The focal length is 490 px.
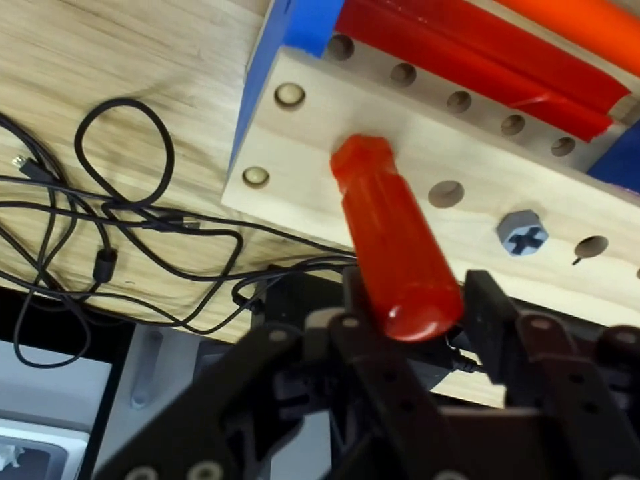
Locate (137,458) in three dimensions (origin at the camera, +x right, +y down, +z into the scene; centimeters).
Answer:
(-3.0, 3.6, 8.2)

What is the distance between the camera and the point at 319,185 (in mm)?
199

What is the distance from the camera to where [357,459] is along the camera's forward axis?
0.08m

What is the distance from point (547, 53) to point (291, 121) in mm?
186

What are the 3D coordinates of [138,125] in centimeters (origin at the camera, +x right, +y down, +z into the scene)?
(-11.5, -7.3, 31.4)

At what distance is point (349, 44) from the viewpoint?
0.898 feet

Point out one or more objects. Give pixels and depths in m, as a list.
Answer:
- grey bolt (521,233): 0.207 m

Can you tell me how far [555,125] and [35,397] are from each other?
54.5 cm

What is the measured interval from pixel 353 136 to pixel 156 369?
1.685 ft

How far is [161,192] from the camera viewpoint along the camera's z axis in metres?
0.27

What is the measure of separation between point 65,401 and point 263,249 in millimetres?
309

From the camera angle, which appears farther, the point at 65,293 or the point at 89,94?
the point at 65,293

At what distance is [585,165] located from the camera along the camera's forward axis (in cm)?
33.1

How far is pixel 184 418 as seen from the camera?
0.299 feet

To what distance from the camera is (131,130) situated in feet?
1.04

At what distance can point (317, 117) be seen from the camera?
0.586ft

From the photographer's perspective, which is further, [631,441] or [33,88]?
[33,88]

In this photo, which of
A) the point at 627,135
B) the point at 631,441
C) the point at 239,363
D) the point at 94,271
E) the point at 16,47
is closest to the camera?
the point at 631,441
